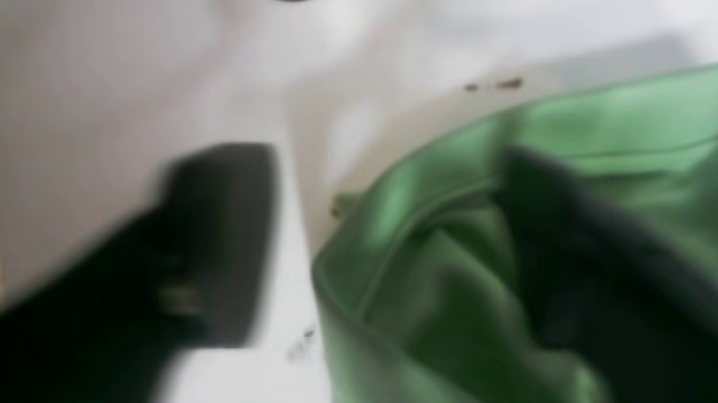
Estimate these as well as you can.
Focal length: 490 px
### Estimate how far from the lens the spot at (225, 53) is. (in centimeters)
18.8 cm

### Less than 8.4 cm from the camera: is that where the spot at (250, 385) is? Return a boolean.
False

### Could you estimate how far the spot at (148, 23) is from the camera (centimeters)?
18.9 cm

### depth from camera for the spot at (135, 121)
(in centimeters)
18.4 cm

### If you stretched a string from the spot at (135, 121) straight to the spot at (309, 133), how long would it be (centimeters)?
6.4 cm

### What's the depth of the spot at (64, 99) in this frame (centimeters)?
18.5 cm

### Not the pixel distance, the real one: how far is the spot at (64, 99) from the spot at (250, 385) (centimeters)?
12.5 cm

